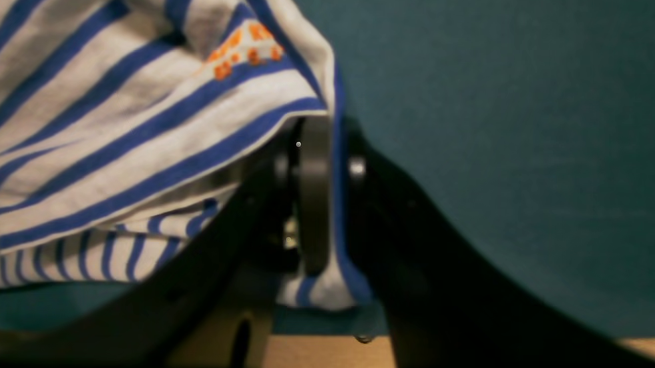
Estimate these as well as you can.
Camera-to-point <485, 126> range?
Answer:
10.5 centimeters from the camera.
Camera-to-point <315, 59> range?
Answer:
10.9 centimeters from the camera.
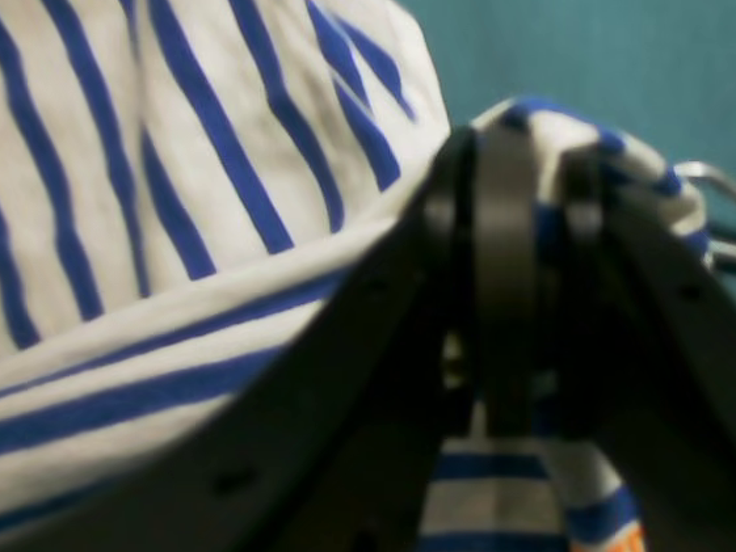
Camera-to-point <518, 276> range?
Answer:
9.1 centimeters from the camera.
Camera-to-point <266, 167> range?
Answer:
17.9 centimeters from the camera.
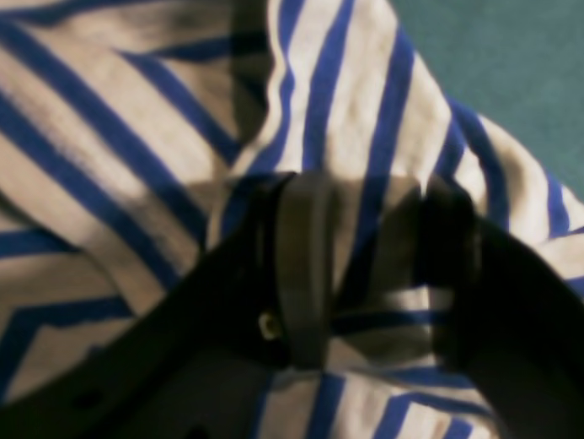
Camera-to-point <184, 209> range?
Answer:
10.9 centimeters from the camera.
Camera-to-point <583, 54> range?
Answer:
11.5 centimeters from the camera.
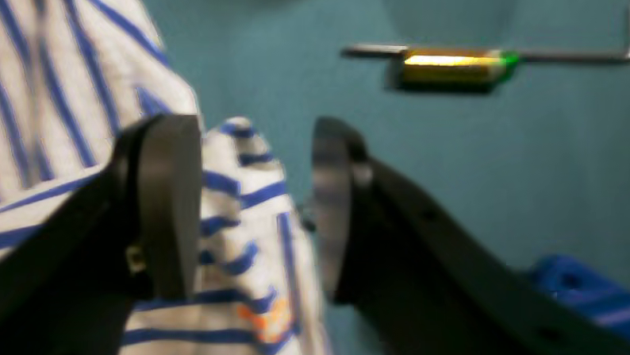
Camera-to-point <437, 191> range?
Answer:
21.2 centimeters from the camera.
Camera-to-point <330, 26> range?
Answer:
20.5 centimeters from the camera.
